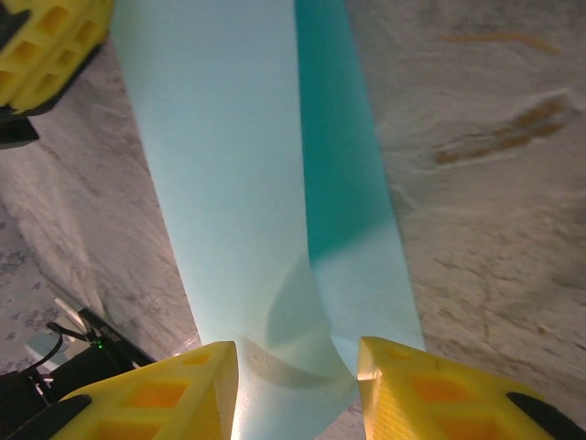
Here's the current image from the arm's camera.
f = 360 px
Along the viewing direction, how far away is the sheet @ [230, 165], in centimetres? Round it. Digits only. 12
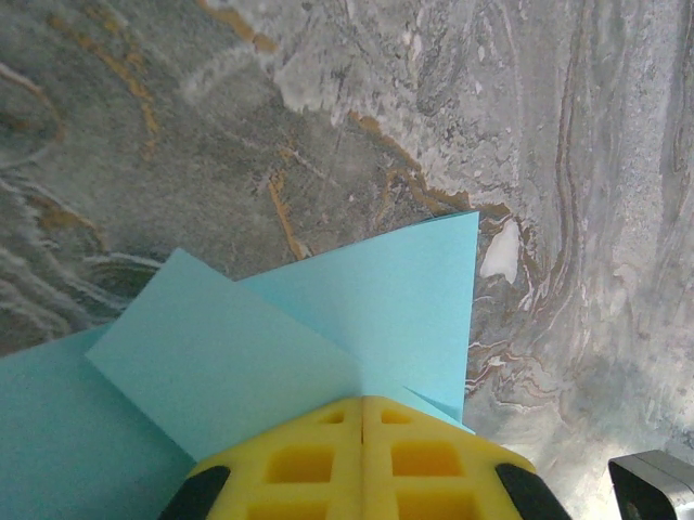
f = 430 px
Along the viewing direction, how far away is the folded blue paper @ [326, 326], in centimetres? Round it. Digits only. 8
